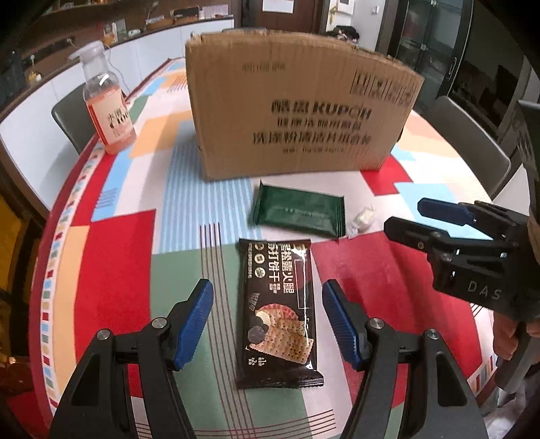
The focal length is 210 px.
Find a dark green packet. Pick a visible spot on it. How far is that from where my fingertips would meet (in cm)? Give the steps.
Where the fingertips would meet: at (267, 283), depth ≈ 13.1 cm
Dark green packet: at (299, 213), depth ≈ 19.8 cm
Forward = object depth - fingertip depth = 19.8 - 13.1 = 6.7 cm
Right of the fingertips ≈ 3.0 cm
Down from the fingertips ≈ -5.1 cm
Total distance = √(forward² + right² + down²) = √(6.7² + 3.0² + (-5.1)²) = 8.9 cm
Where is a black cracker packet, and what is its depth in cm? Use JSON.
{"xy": [278, 312], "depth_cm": 14.0}
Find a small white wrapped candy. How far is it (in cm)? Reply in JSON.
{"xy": [363, 220], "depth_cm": 20.5}
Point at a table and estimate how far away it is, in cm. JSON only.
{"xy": [111, 270], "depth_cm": 16.1}
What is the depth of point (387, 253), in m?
0.188
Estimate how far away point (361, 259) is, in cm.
18.4
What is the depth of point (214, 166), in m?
0.204
